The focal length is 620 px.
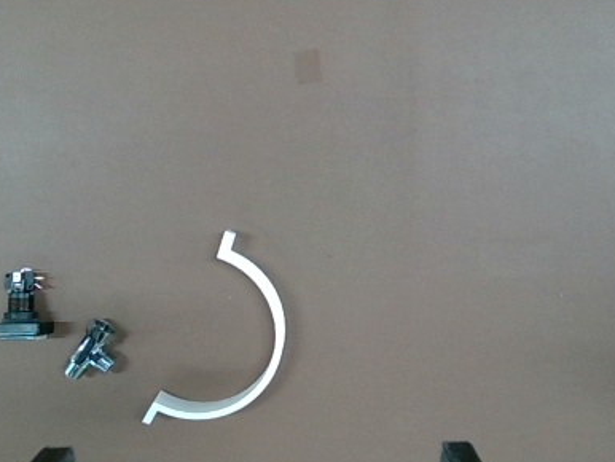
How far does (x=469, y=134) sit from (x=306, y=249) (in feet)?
0.595

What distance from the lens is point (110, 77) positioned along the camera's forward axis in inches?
22.21

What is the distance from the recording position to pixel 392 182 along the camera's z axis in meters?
0.566

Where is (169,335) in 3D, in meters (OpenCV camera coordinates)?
(-0.130, 0.098, 0.582)

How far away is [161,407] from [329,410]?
15.7 cm

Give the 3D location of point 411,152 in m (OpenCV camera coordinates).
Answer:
(0.095, -0.072, 0.564)

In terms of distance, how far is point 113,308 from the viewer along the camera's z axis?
1.905ft

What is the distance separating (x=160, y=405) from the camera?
57.8cm

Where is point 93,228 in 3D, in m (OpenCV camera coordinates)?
(-0.201, -0.002, 0.575)

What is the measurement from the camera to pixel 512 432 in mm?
582

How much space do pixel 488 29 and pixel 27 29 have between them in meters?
0.421

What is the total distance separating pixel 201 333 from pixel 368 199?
0.200 m

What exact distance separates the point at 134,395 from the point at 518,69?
46.8 cm

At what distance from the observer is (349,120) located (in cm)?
56.3

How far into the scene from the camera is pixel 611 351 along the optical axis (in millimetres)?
574

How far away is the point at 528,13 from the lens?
1.813 feet

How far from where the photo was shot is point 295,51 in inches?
22.01
